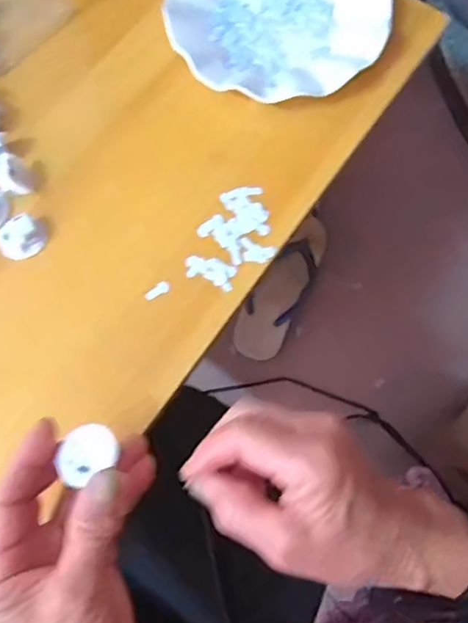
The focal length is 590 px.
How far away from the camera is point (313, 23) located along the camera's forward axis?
0.48 metres

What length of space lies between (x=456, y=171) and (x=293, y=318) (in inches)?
15.06

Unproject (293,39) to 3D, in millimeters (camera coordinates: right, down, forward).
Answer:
(51, -231, 481)

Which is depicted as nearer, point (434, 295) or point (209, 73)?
point (209, 73)

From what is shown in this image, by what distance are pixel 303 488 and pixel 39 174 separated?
12.29 inches

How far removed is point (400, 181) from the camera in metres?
0.95

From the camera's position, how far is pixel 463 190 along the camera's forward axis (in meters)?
0.97

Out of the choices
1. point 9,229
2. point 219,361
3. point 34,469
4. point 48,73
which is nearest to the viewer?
point 34,469

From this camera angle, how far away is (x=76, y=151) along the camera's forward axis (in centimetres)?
46.1

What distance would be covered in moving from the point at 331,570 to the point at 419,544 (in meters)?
0.05

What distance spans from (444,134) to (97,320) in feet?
2.67

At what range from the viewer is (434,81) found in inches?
41.46

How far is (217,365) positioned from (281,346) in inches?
4.07

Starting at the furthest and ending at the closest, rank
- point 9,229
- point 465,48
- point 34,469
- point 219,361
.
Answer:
point 465,48 > point 219,361 > point 9,229 > point 34,469

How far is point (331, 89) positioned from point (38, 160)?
0.24 meters

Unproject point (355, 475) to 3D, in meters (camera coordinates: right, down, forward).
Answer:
(0.062, 0.083, 0.300)

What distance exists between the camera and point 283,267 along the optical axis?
0.90 meters

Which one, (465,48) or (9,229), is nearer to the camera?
(9,229)

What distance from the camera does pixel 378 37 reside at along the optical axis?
0.46 m

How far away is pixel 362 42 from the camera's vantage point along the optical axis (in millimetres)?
460

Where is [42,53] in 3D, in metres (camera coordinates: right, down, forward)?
(-0.163, -0.220, 0.494)

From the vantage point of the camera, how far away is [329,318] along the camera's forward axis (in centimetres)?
94.1

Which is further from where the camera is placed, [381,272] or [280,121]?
[381,272]
